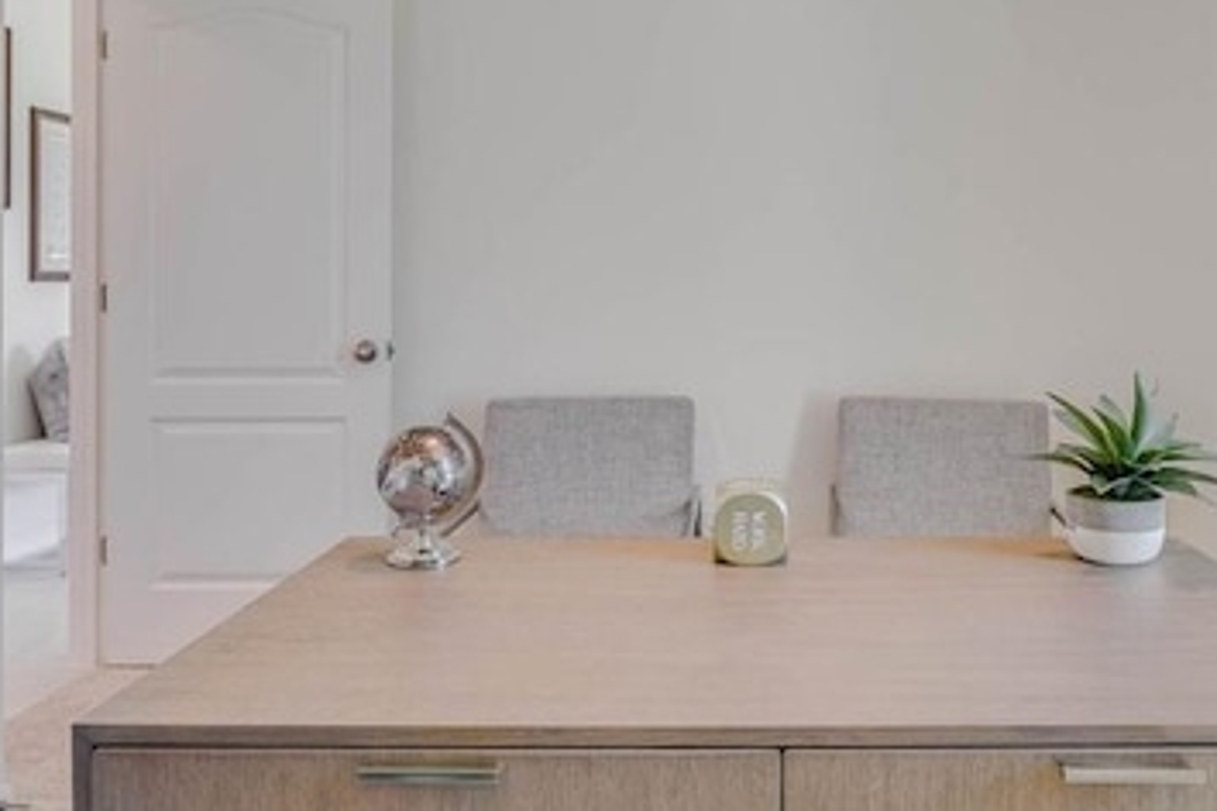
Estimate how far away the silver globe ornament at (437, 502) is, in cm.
166.2
